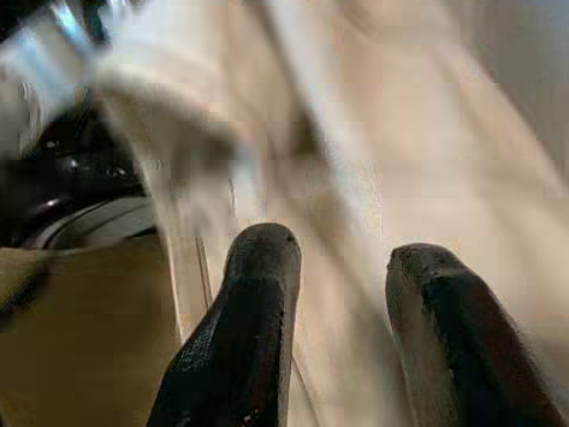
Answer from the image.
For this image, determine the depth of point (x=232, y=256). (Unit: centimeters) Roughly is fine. 9 centimeters.
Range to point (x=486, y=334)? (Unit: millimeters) 66 millimeters.
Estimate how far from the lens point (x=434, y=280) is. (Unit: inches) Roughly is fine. 3 inches.
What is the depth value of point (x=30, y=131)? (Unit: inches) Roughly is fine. 11 inches.
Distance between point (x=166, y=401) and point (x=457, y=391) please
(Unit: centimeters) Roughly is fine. 4 centimeters.
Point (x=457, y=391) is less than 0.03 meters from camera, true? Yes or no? No.
